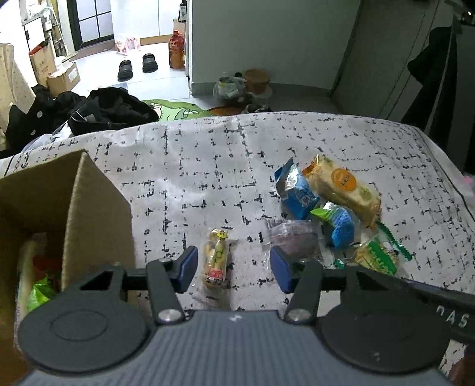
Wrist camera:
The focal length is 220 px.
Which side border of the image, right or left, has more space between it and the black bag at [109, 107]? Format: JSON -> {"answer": "right"}
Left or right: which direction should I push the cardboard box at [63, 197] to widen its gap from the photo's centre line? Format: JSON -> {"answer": "left"}
